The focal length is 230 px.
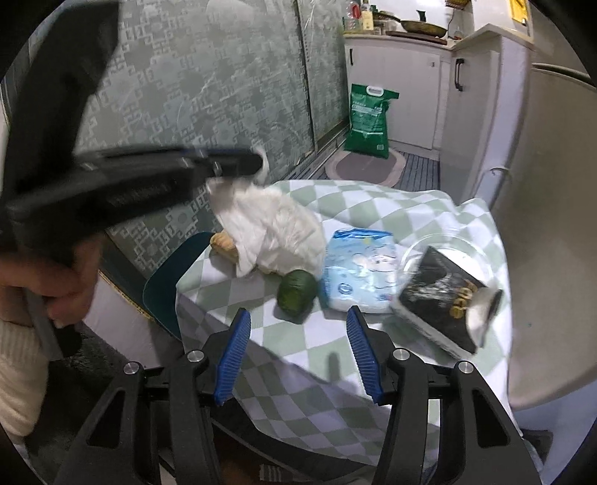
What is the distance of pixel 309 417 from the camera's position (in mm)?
148

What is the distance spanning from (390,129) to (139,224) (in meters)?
1.34

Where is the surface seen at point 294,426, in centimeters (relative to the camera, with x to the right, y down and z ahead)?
(-0.3, 15.5, 16.1)

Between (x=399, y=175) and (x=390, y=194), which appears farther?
(x=399, y=175)

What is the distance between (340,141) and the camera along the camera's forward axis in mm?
1243

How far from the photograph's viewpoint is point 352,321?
0.10 meters

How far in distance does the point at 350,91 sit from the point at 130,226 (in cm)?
127.5

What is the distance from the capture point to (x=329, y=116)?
1117 mm

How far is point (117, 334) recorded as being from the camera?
0.37m

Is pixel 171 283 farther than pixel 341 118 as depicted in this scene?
No

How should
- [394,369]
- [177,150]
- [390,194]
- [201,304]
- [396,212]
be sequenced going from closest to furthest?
[394,369]
[177,150]
[201,304]
[396,212]
[390,194]

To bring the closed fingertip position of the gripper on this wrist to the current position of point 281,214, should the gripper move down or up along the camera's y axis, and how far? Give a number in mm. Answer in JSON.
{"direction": "up", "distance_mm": 62}

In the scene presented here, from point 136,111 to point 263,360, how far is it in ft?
1.59

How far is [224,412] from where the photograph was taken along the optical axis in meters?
0.47

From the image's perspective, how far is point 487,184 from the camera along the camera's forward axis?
1.177ft

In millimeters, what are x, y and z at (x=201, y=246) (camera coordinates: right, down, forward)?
(-228, -12, 509)

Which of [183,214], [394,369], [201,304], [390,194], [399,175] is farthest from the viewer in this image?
[399,175]

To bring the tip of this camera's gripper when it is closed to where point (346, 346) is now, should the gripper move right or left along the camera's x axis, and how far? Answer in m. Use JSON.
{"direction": "right", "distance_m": 0.031}

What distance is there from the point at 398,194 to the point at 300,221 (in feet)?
0.56

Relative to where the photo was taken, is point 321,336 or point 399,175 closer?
point 321,336

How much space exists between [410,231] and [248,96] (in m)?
0.61

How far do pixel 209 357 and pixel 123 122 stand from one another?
46.8cm

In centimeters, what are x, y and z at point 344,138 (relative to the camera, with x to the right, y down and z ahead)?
(28.8, -69.1, 126.3)

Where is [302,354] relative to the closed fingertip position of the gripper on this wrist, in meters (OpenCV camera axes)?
(0.002, 0.030, 0.010)

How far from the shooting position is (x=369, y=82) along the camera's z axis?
3.222ft

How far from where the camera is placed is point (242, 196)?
143mm

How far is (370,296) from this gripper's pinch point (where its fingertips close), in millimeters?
61
